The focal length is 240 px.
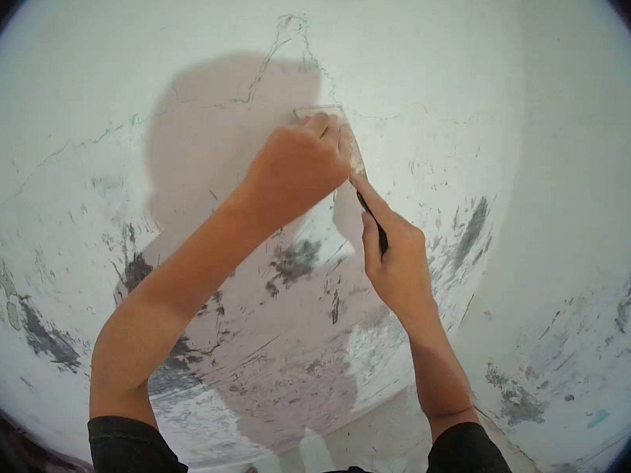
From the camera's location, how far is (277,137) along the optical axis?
187mm

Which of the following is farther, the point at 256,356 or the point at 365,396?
the point at 365,396

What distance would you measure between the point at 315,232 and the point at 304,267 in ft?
0.212

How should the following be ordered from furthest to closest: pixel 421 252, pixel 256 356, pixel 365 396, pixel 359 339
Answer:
pixel 365 396 → pixel 359 339 → pixel 256 356 → pixel 421 252

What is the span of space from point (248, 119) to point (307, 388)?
679mm

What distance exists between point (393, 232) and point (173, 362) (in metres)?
0.439

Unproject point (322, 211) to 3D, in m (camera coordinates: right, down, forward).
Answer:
(0.010, -0.036, 0.358)

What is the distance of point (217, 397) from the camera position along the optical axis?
0.454m

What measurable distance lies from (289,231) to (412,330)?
21.1 cm

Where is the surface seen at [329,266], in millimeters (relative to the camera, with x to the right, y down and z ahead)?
(24, 52, 414)

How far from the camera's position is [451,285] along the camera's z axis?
0.726 metres

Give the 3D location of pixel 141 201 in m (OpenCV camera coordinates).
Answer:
(-0.203, -0.040, 0.228)

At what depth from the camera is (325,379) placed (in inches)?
24.47

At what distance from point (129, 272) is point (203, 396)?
375mm

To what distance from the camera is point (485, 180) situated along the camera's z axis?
0.551 meters

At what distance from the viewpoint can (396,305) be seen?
0.244 meters

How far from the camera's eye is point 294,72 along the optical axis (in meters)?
0.241

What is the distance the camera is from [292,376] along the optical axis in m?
0.540

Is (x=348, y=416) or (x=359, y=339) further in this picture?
(x=348, y=416)

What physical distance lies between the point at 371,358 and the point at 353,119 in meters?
0.684

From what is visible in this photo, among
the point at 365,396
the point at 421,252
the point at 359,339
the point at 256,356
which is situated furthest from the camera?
the point at 365,396

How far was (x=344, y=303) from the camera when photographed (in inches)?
18.92

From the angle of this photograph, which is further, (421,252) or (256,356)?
(256,356)
